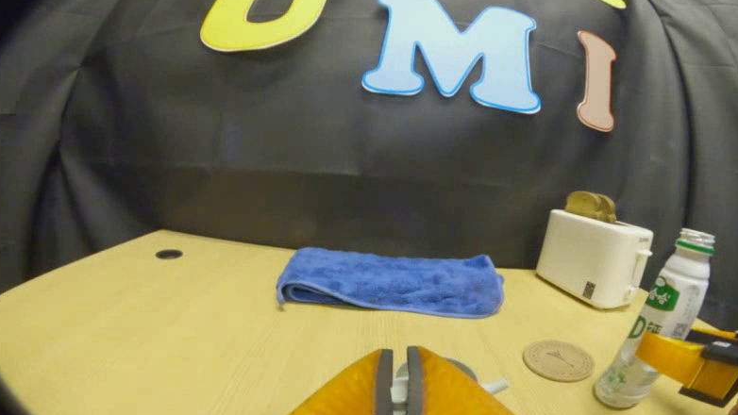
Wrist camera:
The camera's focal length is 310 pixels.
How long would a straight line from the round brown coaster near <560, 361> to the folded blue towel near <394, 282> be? 279mm
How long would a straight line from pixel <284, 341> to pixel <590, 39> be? 1033mm
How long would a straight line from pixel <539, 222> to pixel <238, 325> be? 650mm
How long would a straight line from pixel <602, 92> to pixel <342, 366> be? 889mm
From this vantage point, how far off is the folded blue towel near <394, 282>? 450mm
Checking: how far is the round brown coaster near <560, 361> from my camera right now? 259mm
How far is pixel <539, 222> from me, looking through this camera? 618mm
